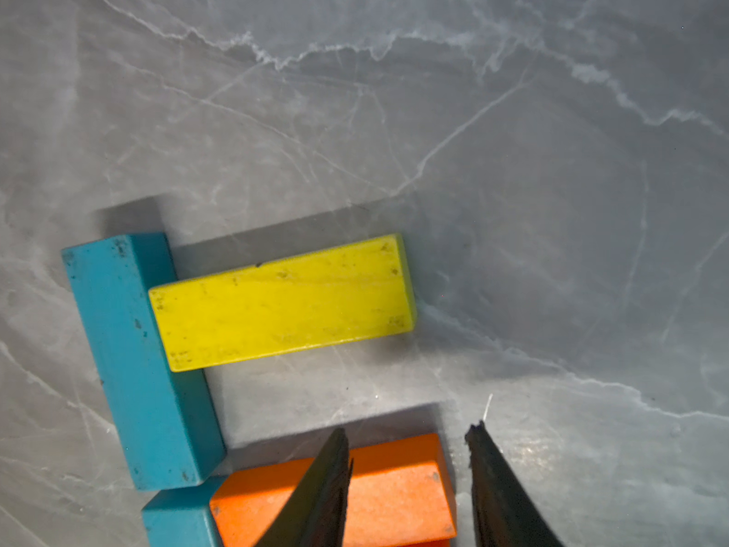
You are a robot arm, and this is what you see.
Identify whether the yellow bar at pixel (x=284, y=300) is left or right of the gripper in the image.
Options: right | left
left
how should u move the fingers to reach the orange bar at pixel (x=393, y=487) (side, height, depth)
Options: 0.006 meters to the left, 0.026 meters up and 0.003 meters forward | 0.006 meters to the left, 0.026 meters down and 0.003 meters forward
0.006 meters to the left, 0.026 meters down and 0.003 meters forward
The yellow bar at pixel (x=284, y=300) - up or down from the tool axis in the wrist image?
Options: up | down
up
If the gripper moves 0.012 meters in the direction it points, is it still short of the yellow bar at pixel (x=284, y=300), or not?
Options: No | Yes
Yes
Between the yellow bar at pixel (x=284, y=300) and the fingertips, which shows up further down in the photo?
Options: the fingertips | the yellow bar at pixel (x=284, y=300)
the fingertips
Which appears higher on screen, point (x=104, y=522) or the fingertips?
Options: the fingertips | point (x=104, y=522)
the fingertips
